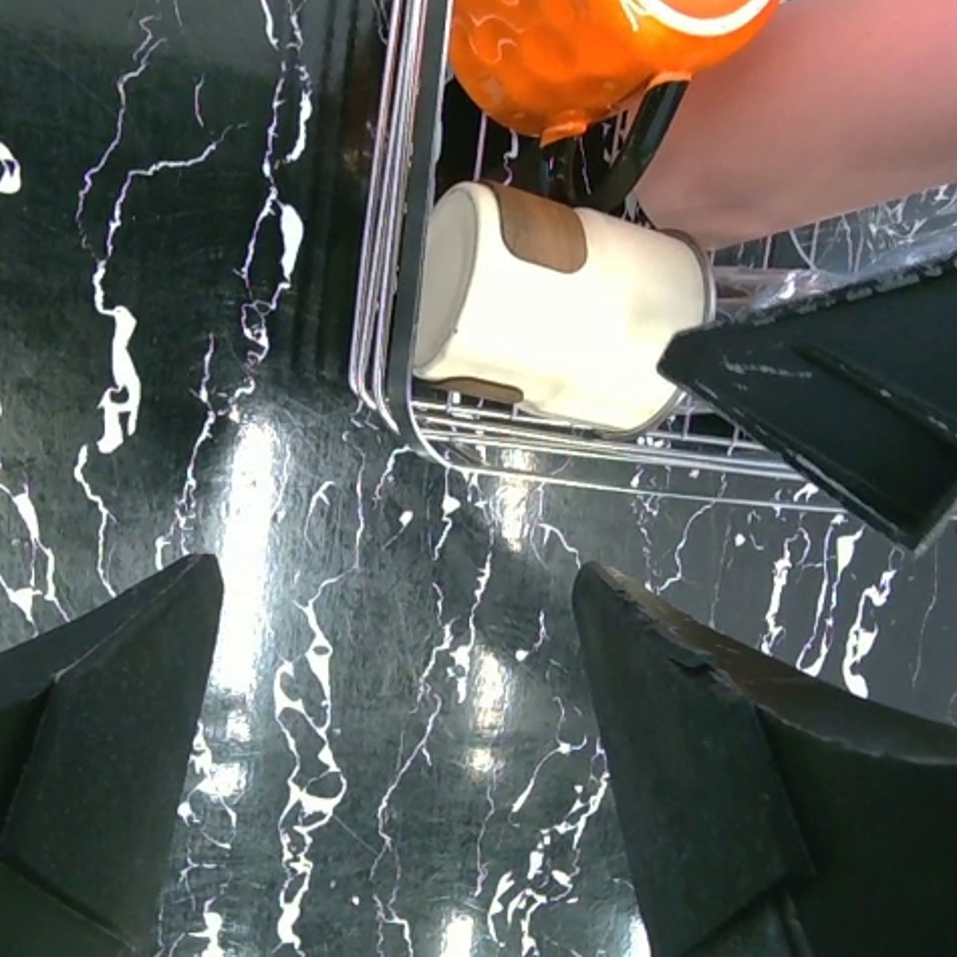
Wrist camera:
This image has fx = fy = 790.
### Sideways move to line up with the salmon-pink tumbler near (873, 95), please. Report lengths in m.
0.14 m right to line up with the salmon-pink tumbler near (873, 95).

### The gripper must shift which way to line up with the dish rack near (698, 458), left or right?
The dish rack near (698, 458)? right.

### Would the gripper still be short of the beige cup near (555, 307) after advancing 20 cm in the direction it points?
no

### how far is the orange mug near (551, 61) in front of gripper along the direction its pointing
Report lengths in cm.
About 18 cm.

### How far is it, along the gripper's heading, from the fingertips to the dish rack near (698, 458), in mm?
176 mm or so.

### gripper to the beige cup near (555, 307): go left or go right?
The answer is right.

